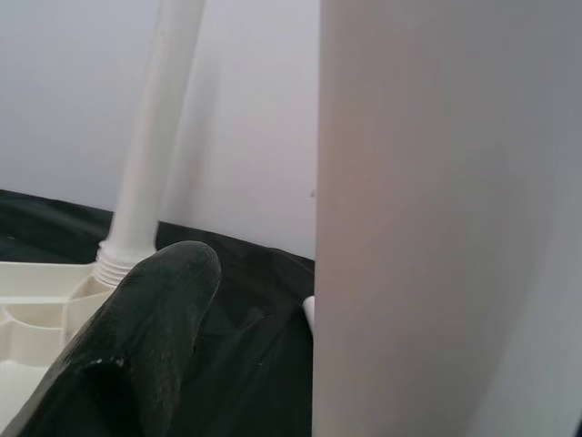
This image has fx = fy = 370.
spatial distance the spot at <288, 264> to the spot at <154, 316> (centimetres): 45.5
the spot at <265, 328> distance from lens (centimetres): 39.1
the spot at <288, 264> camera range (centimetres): 51.6
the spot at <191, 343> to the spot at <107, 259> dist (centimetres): 29.7
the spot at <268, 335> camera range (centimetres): 38.2
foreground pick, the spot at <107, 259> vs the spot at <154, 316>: spot at <154, 316>
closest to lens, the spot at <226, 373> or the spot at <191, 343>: spot at <191, 343>
